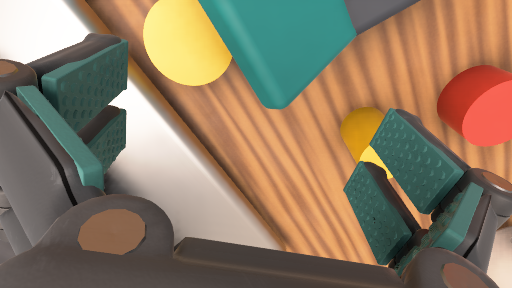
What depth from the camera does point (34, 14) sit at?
17.3 centimetres

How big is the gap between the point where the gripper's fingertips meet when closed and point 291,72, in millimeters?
39

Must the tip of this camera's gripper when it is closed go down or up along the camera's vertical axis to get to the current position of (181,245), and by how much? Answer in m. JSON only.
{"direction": "down", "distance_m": 0.023}

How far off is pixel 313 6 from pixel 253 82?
0.052 metres

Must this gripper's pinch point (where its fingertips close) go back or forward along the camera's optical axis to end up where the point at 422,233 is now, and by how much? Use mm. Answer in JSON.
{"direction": "back", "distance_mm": 26}

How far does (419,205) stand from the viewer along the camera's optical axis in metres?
0.097

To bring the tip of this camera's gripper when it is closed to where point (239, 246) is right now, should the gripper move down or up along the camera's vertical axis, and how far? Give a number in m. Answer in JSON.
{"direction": "down", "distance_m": 0.024}

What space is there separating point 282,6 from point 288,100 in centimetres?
4.6

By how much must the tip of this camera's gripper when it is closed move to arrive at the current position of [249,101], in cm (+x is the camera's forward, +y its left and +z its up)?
(10.6, 0.4, 2.8)

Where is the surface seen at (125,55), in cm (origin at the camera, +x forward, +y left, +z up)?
(10.6, 5.0, 3.4)

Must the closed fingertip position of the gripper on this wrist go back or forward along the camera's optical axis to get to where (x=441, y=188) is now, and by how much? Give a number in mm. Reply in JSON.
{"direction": "back", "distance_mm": 38}

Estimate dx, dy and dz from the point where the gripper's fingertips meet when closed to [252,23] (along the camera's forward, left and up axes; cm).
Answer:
(-0.1, 0.1, 4.8)

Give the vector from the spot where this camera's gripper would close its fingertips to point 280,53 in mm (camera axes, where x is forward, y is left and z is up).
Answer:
(10, -13, 38)

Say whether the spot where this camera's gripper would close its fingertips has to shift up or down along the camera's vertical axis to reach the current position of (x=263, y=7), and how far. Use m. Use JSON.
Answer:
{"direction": "up", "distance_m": 0.056}

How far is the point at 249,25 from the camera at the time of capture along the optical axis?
0.417 feet

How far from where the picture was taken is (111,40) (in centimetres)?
9.9

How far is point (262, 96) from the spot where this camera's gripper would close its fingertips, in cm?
2.8

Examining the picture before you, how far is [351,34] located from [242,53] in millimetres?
76

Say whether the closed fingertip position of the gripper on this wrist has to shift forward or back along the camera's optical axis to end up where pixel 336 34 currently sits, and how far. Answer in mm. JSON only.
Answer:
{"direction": "forward", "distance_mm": 31}

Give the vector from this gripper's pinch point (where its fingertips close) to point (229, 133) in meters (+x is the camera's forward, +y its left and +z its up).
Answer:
(0.122, 0.023, 0.002)
